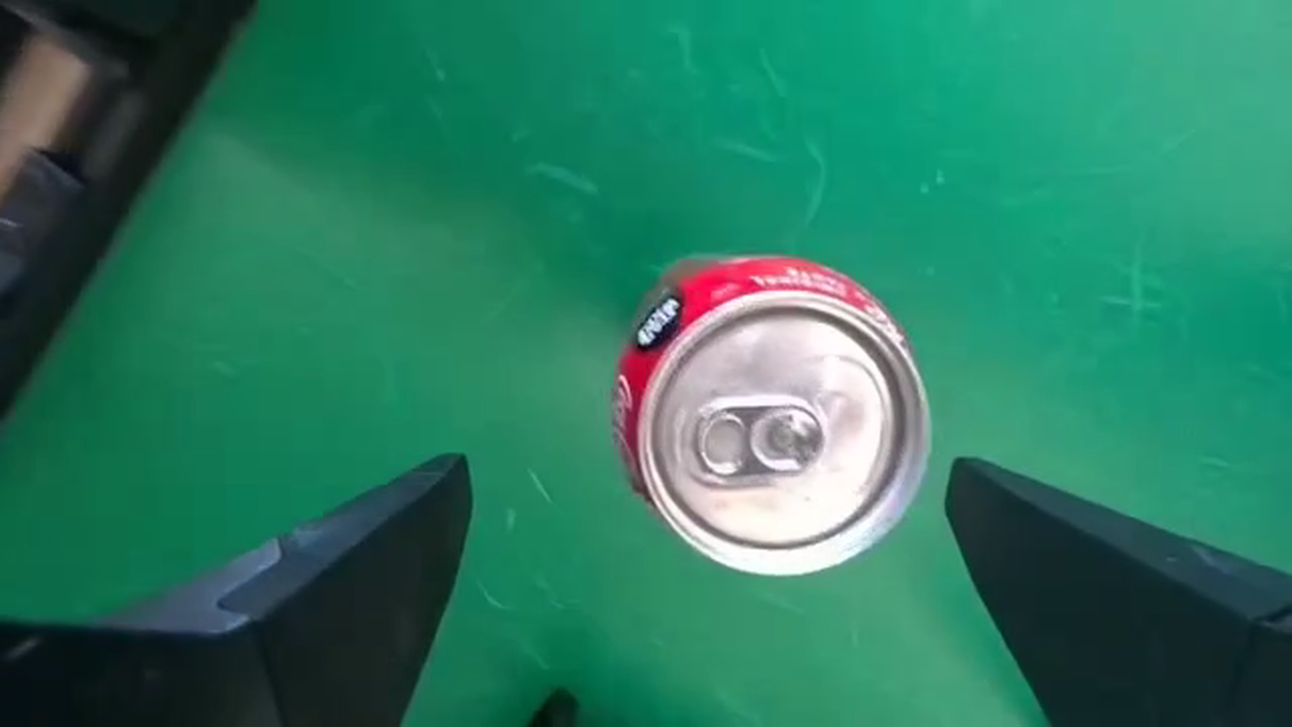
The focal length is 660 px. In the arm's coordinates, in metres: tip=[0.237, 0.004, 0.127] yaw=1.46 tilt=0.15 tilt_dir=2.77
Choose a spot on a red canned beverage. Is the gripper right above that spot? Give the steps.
Red canned beverage: at (768, 412)
Spot straight below the gripper: (703, 458)
Error right in the image ≈ 0.012 m
Error up in the image ≈ 0.009 m
Image right, in the arm's axes = (cos(yaw), sin(yaw)) = (cos(1.46), sin(1.46)) = (0.111, 0.994)
Image up, in the arm's axes = (-sin(yaw), cos(yaw)) = (-0.994, 0.111)
Move = error right × image right + error up × image up = 0.012 × (0.111, 0.994) + 0.009 × (-0.994, 0.111) = (-0.008, 0.013) m
New position = tip + move = (0.237, 0.004) + (-0.008, 0.013) = (0.229, 0.017) m
Length of the move = √((-0.008)² + 0.013²) = 0.015 m
Lined up (within 0.02 m)? 0.015 < 0.02, so yes
